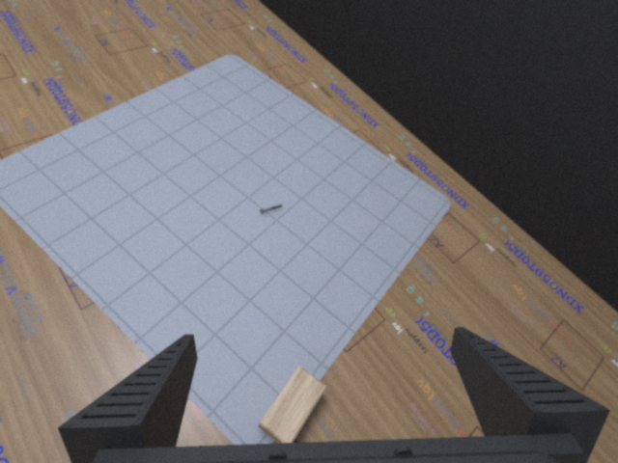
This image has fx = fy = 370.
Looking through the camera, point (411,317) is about 0.362 meters away.
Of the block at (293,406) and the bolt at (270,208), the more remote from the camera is the bolt.
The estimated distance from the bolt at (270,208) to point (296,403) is 0.199 meters.
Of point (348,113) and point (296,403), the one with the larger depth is point (348,113).
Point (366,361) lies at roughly 0.331 meters from the camera.
